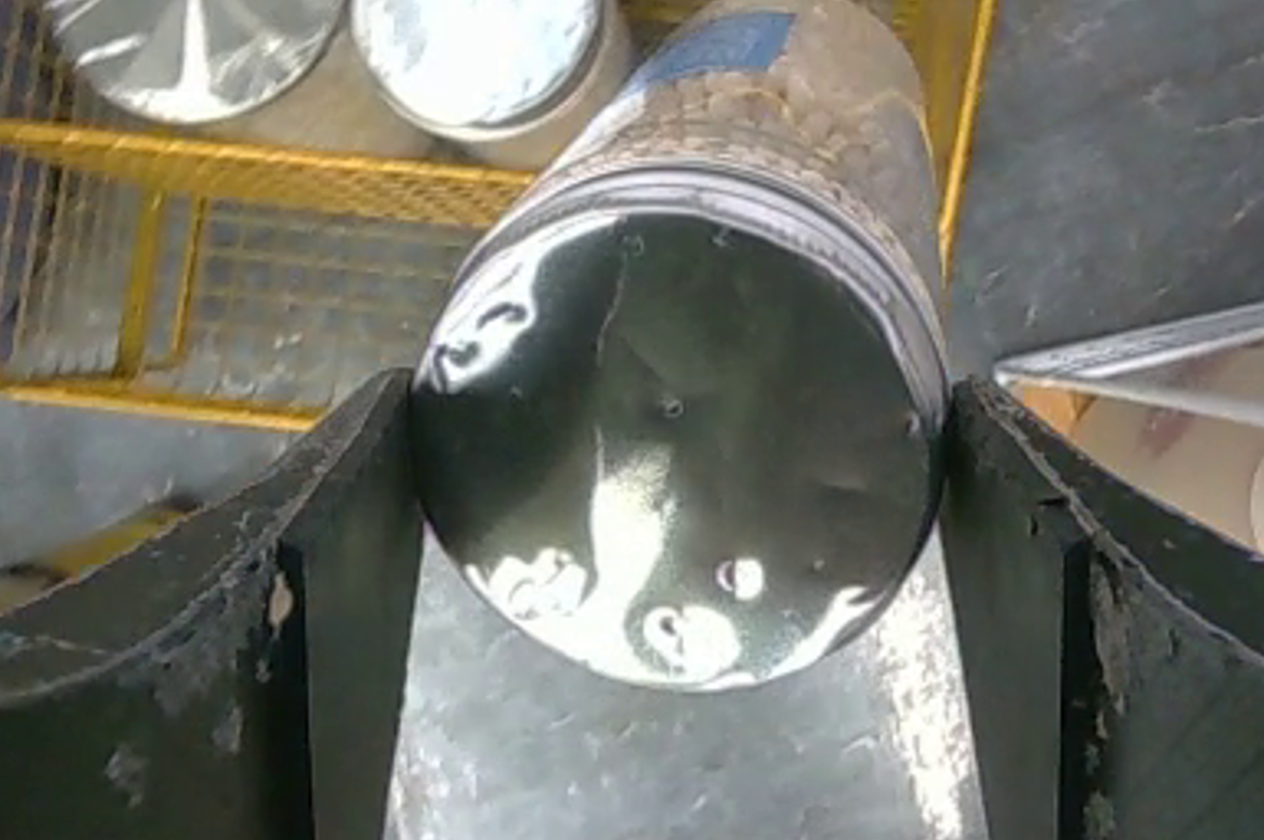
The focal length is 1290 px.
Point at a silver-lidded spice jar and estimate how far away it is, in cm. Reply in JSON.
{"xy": [677, 447], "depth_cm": 12.8}
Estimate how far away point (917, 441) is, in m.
0.126
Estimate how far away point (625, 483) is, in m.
0.130
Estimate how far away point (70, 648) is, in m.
0.076
